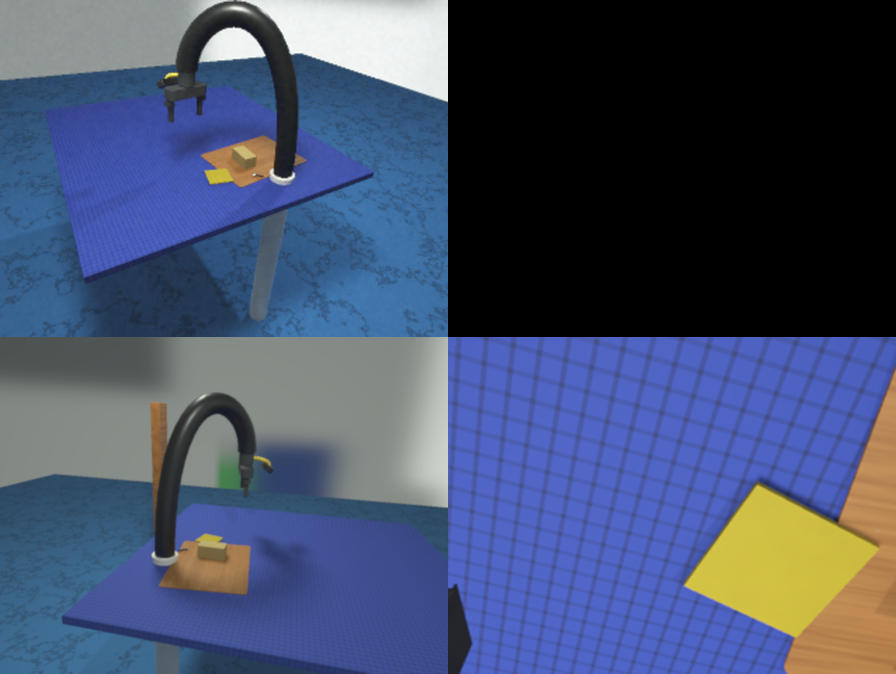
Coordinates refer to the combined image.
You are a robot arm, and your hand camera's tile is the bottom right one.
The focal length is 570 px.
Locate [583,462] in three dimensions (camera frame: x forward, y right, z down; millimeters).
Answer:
(329, -51, -24)

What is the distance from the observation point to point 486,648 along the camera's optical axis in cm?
41.6

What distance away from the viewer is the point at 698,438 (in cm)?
31.6

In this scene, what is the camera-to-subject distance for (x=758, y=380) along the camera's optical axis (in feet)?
0.972

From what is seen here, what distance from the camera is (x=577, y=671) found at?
0.423 m

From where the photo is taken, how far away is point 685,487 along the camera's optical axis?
333mm

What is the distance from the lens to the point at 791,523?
1.090 ft

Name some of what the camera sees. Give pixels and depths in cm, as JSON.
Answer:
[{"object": "tile", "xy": [779, 561], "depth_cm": 34.7}]

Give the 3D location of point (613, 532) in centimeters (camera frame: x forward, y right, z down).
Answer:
(35.4, -3.6, 1.7)

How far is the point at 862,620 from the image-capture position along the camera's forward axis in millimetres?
373

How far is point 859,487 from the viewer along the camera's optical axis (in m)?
0.322
